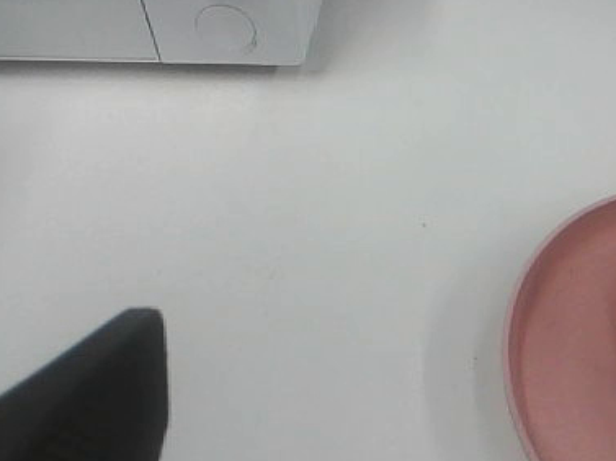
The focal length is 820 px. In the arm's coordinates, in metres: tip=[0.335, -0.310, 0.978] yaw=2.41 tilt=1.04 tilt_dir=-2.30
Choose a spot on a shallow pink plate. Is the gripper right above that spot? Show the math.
Shallow pink plate: pixel (557, 367)
Spot straight below the gripper: below the image
Gap right in the image ≈ 0.067 m
Gap up in the image ≈ 0.105 m
Image right, in the arm's axes = (cos(yaw), sin(yaw)) = (cos(2.41), sin(2.41)) = (-0.744, 0.668)
Image up, in the arm's axes = (-sin(yaw), cos(yaw)) = (-0.668, -0.744)
Move = gap right × image right + gap up × image up = 0.067 × (-0.744, 0.668) + 0.105 × (-0.668, -0.744) = (-0.120, -0.033) m
New position = tip + move = (0.335, -0.310) + (-0.120, -0.033) = (0.215, -0.343) m
Length of the move = √((-0.120)² + (-0.033)²) = 0.124 m
Lined up (within 0.02 m)? 0.124 ≥ 0.02, so no
